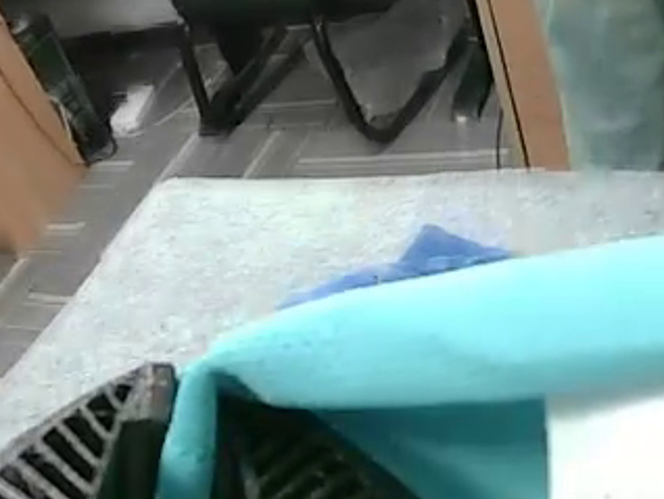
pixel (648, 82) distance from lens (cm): 114
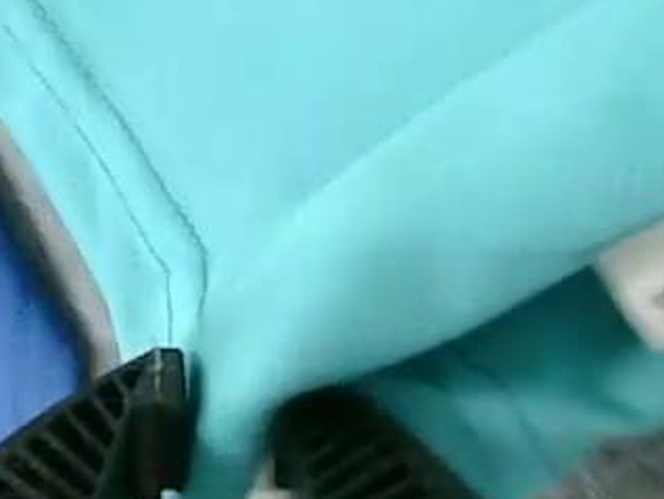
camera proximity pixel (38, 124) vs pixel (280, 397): pixel (280, 397)
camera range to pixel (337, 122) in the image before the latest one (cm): 220
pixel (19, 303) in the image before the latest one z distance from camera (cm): 211
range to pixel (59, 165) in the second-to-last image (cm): 237
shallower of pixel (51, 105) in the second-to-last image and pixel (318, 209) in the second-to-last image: pixel (318, 209) in the second-to-last image
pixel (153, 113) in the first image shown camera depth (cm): 253
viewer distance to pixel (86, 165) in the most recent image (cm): 15
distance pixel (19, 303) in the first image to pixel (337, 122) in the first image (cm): 84
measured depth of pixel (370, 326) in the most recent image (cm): 12
